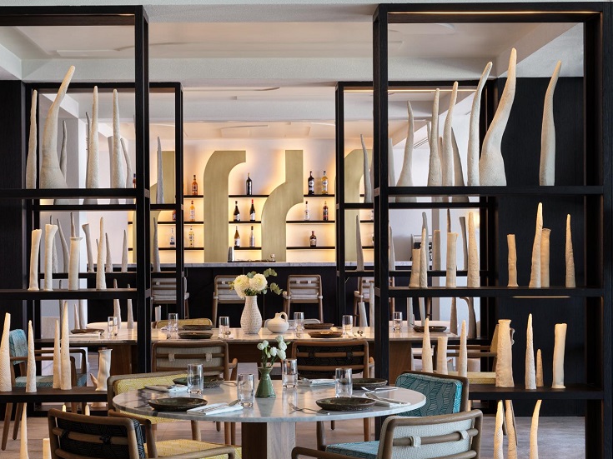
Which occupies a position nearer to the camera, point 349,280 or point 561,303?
point 561,303

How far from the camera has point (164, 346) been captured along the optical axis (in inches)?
247

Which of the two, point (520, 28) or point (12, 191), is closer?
point (12, 191)

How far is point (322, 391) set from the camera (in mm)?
4300

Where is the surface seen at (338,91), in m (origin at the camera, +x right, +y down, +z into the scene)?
(0.28, -1.25, 8.63)

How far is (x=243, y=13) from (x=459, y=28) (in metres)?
2.21

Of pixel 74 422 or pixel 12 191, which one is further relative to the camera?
pixel 12 191

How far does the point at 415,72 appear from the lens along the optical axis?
8541 millimetres

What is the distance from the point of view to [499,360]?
589 cm

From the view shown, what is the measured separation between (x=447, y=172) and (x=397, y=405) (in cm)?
225

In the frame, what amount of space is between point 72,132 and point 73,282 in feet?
19.0

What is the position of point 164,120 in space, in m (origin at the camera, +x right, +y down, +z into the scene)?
(-1.80, -1.38, 11.94)

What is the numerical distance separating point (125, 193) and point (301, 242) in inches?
366

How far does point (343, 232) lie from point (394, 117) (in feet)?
13.3

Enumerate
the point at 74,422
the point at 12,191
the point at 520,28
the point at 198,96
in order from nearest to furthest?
1. the point at 74,422
2. the point at 12,191
3. the point at 520,28
4. the point at 198,96

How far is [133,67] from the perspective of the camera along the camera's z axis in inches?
335

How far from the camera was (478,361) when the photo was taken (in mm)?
12312

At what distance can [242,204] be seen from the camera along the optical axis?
14764 millimetres

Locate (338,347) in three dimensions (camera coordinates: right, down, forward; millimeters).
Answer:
(213, 801, 6391)

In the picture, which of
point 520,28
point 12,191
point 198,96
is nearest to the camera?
point 12,191

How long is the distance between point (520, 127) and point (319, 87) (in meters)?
2.12

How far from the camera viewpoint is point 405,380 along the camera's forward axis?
4.81 metres

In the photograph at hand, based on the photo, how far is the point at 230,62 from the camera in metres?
8.65
